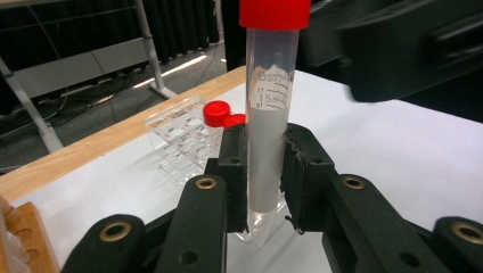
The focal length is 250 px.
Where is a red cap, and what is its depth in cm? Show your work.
Pixel: (265, 14)
Opposite edges: (240, 14), (309, 14)
Size in the image = 309 - 240 = 69 px
Physical size ≈ 1.9 cm
Distance from the camera = focal length × physical size / size in the image = 250 × 1.9 / 69 = 6.9 cm
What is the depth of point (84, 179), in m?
0.31
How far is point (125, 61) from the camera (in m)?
1.59
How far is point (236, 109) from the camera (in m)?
0.42
